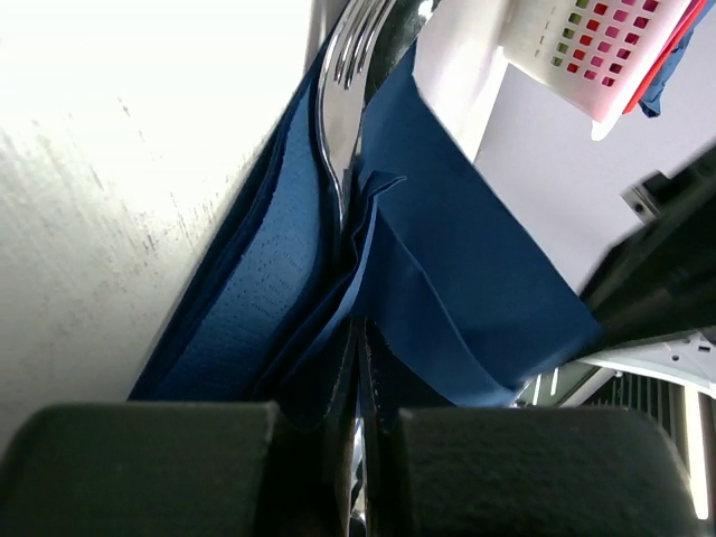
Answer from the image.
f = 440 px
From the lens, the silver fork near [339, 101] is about 93 mm away.
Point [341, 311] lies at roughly 126 mm from the camera.
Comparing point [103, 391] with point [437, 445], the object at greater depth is point [103, 391].
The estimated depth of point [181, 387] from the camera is 77 mm.
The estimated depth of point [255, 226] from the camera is 81 mm.
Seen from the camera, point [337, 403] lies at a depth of 80 mm.
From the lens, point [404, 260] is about 142 mm away.
